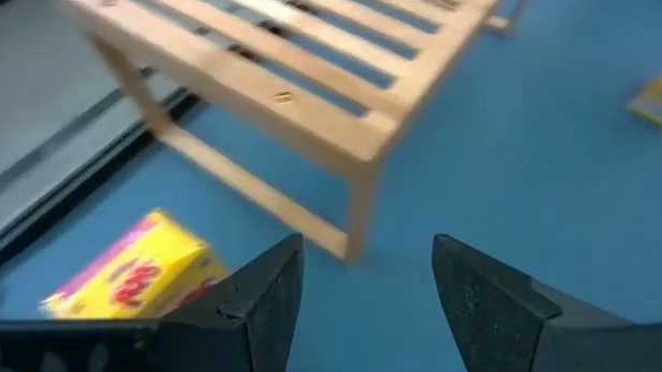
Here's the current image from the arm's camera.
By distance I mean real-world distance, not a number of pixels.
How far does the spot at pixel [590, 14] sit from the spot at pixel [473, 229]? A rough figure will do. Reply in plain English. 408 millimeters
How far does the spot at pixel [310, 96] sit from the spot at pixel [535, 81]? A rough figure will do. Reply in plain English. 361 millimeters
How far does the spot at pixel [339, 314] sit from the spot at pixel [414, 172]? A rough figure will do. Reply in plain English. 156 millimeters
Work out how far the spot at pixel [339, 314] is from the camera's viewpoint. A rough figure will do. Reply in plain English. Depth: 274 millimeters.
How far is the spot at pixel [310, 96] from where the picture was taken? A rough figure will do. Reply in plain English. I'd estimate 178 millimeters.
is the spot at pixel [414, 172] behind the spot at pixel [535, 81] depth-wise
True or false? False
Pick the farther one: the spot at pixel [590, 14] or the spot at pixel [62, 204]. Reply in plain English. Farther: the spot at pixel [590, 14]
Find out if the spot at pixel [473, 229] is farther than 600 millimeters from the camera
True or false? False
